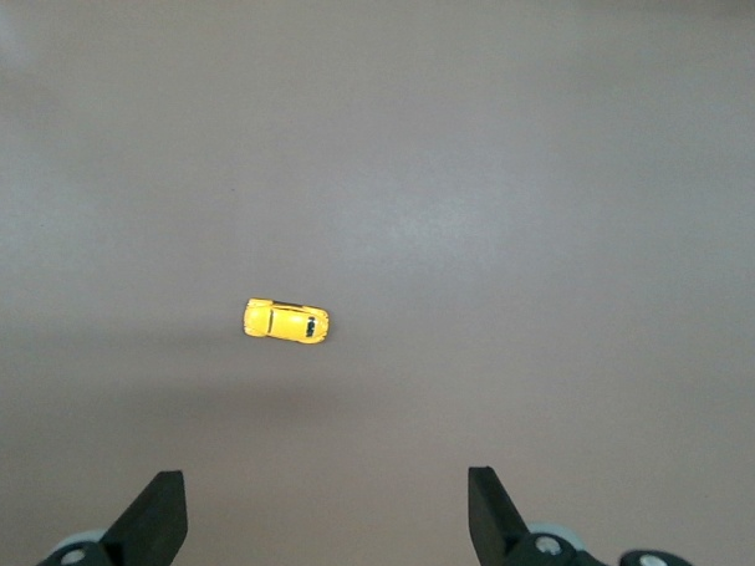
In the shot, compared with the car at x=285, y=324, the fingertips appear lower.
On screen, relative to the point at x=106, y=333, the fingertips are lower.
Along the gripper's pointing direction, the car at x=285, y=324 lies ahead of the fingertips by 42.3 cm.
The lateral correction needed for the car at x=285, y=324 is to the left.
